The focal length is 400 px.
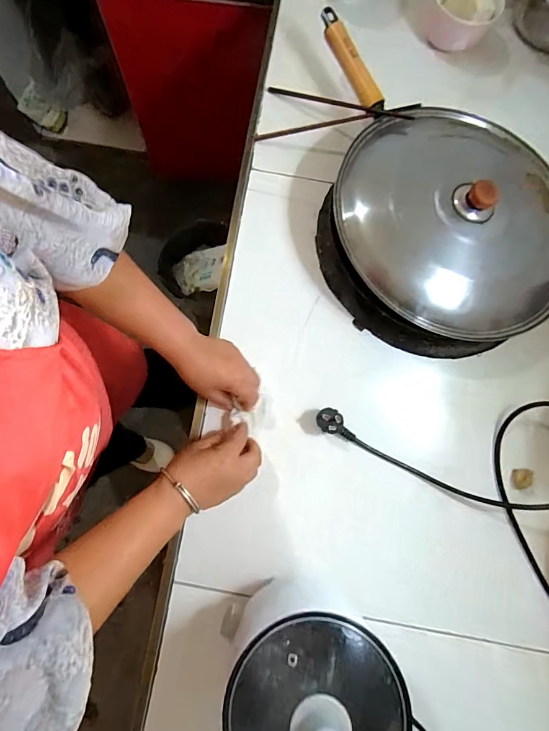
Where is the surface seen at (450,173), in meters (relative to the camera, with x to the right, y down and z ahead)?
(0.252, -0.280, 0.577)

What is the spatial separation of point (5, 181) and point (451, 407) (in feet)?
1.944

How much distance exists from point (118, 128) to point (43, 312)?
4.408 feet

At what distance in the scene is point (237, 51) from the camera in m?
0.813

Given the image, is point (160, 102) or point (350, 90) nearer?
point (350, 90)

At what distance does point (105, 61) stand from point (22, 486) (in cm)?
142.8

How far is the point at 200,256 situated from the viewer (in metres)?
1.147

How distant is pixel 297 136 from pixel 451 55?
0.332 meters

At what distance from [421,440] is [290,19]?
72.8 cm

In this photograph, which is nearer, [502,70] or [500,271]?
[500,271]

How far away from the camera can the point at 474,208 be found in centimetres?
52.9

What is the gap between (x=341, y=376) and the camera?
61.1cm

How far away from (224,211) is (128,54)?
454 mm

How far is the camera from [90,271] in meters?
0.356

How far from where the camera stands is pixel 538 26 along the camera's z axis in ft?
2.096

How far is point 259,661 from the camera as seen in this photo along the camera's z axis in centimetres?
44.5

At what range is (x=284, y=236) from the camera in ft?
1.968

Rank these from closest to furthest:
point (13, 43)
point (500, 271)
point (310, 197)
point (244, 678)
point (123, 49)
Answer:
1. point (244, 678)
2. point (500, 271)
3. point (310, 197)
4. point (123, 49)
5. point (13, 43)

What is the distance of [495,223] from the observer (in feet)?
1.783

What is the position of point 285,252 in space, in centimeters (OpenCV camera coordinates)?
(1.4, -17.2, 59.2)

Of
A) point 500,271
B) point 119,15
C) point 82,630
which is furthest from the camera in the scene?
point 119,15

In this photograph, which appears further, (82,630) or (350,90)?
(350,90)

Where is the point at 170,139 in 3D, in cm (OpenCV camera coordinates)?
(-29.0, -63.3, 104.0)
